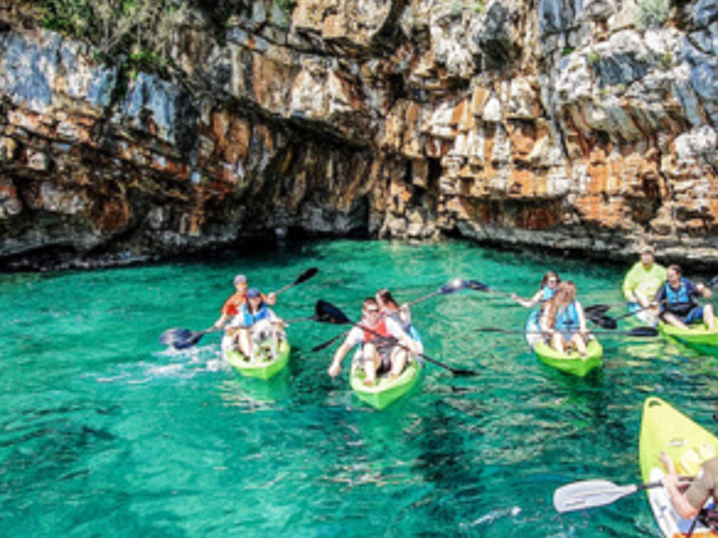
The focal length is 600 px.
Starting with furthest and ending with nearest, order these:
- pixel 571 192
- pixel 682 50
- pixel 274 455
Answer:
pixel 571 192
pixel 682 50
pixel 274 455

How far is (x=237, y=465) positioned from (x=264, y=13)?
15.0m

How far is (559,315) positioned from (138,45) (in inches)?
547

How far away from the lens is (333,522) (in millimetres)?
5912

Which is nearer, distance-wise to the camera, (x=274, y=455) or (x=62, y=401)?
(x=274, y=455)

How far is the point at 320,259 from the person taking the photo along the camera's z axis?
66.2 feet

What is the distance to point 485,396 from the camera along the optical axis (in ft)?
27.5

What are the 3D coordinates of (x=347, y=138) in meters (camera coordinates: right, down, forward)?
(-0.10, -4.72, 21.26)

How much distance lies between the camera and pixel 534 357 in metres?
9.82

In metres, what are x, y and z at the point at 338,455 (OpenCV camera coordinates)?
(-0.12, 2.08, 7.19)

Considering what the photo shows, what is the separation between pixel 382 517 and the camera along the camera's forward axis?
5887mm

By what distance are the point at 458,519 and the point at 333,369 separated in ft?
13.3

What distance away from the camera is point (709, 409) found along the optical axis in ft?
23.8

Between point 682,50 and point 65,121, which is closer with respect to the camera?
point 682,50

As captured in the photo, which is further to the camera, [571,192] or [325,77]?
[325,77]

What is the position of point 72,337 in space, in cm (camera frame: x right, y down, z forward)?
(-507, 117, 1239)

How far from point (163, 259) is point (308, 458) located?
1484 cm

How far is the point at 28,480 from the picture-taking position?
7.19m

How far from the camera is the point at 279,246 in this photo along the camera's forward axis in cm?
2307

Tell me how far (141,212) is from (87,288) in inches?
154

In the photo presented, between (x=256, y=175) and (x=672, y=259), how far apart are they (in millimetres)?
13100

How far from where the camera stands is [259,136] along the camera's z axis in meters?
20.0

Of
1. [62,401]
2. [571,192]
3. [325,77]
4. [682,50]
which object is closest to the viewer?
[62,401]
